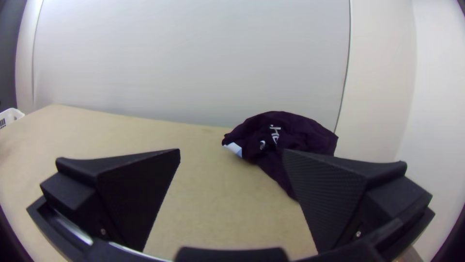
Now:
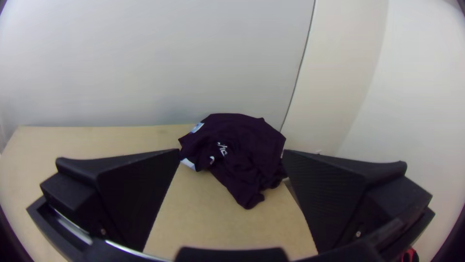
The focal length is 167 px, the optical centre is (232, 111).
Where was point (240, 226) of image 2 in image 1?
[290, 221]
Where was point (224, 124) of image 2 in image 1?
[277, 112]
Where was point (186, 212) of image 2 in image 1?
[223, 198]
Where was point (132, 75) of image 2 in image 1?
[185, 73]
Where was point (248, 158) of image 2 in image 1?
[303, 139]
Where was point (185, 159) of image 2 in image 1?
[232, 143]
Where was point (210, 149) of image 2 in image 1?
[262, 132]
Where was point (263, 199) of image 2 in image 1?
hidden
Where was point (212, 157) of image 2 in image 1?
[263, 141]
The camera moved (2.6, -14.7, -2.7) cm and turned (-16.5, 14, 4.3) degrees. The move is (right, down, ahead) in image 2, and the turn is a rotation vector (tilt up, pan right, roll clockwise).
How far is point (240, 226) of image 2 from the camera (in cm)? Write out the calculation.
In image 1: (290, 221)
Lens distortion: too large to triangulate
Depth by eye ≈ 29.3 cm
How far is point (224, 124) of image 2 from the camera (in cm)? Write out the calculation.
In image 1: (277, 112)
Lens distortion: small
Without the rotation = (277, 112) rotated by (16.5, -14, -4.3) degrees = (234, 61)
Parallax in y = 61 - 124 = -63 px
Pixels from centre = 61 - 111 = -50 px
Depth = (focal length × move down - pixels from centre × move ahead) / parallax = (167 × (-14.7) - (-50) × (-2.7)) / (-63) = (-2454.9 - 135) / (-63) = -2589.9 / (-63) = 41.1 cm
